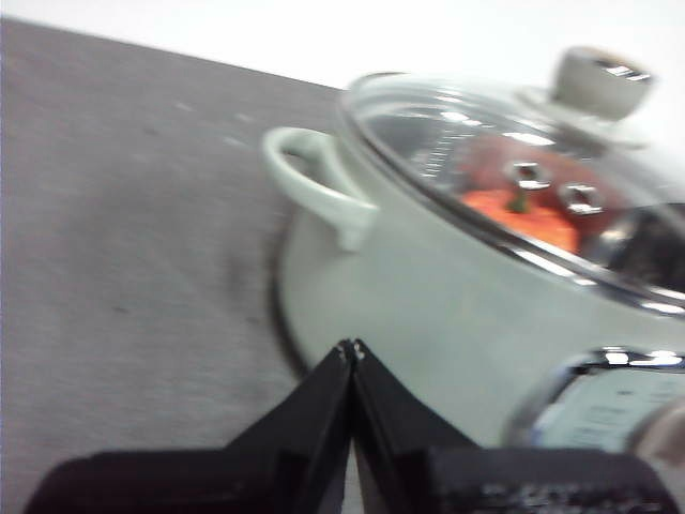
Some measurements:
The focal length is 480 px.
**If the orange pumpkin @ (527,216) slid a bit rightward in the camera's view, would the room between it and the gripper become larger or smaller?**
Larger.

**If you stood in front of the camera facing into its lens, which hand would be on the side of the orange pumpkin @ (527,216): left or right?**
Left.

